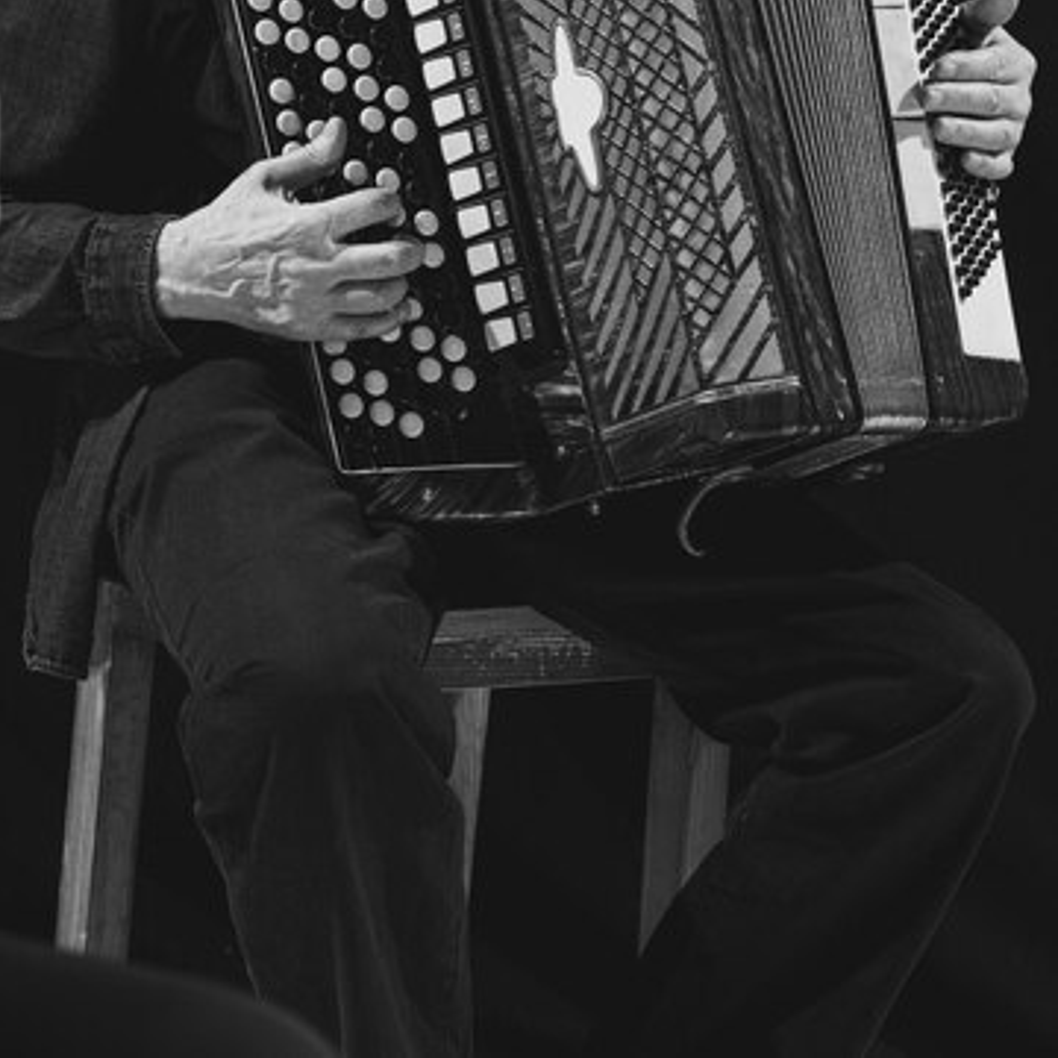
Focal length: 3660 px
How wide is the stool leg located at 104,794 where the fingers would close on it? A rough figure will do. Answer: I'd estimate 2 inches.
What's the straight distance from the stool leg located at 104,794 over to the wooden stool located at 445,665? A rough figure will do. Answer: Just about 9 inches.
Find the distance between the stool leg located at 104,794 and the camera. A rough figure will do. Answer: Close to 93 inches.
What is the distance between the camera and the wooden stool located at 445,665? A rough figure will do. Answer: The wooden stool located at 445,665 sits about 94 inches away.
